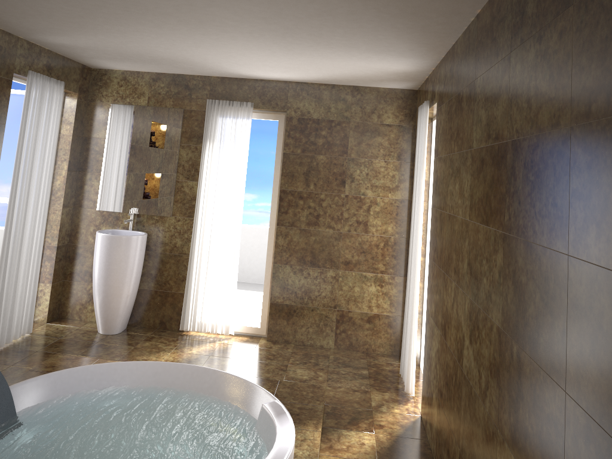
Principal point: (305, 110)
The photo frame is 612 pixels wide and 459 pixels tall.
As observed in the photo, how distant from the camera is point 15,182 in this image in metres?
4.19

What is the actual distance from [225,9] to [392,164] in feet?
8.62

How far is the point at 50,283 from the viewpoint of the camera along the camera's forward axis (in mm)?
4907

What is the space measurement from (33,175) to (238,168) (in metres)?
1.80

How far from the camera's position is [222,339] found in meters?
4.83

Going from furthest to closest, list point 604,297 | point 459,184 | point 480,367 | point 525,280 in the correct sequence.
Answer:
point 459,184, point 480,367, point 525,280, point 604,297

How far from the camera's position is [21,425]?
2856mm

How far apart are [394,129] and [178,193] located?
2.21 metres

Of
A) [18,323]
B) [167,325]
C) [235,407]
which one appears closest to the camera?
[235,407]

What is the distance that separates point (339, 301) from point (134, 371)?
1999 millimetres

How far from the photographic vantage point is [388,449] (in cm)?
309

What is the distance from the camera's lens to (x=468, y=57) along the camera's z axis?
113 inches

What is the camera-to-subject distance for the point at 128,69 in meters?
5.24

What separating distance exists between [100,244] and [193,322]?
3.77 feet

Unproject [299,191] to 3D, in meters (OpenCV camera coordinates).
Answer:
(-0.06, 0.79, 5.03)

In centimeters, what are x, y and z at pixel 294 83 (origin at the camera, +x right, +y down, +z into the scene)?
(-12, -27, 517)

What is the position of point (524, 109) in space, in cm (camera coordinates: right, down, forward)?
(79, -1, 187)

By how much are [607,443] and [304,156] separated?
3.99m

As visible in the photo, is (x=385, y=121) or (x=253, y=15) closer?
(x=253, y=15)

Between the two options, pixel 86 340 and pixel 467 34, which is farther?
pixel 86 340

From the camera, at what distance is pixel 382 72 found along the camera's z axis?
437cm

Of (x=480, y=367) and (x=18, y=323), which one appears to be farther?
(x=18, y=323)

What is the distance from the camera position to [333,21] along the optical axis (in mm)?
3059
